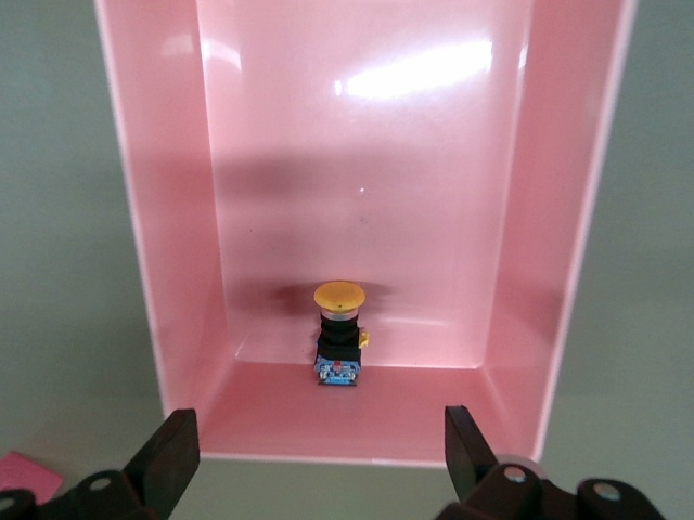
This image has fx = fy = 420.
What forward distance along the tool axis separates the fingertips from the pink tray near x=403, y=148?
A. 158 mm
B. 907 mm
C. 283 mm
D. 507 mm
A.

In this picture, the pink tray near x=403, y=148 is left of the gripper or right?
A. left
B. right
B.

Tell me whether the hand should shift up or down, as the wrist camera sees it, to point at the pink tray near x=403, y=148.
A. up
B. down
A.

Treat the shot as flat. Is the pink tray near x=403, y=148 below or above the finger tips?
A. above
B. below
A.

